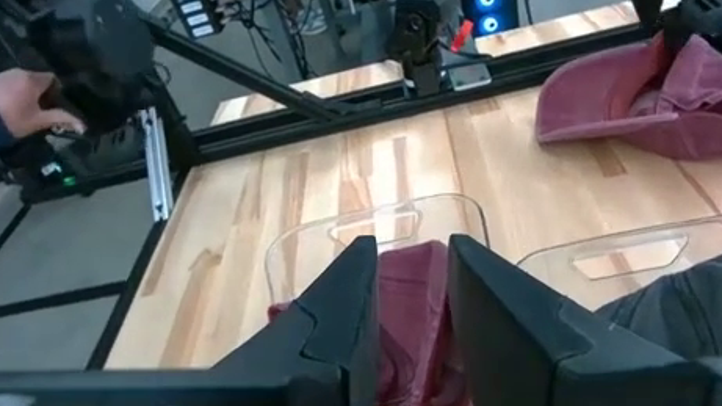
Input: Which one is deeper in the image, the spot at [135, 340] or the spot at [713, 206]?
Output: the spot at [135, 340]
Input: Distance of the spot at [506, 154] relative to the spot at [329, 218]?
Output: ~21.5 centimeters
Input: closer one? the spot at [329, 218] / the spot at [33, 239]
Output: the spot at [329, 218]
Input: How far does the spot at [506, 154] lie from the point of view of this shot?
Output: ~57.6 centimeters
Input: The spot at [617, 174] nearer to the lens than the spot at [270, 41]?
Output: yes
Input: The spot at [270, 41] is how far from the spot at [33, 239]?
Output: ~154.3 centimeters
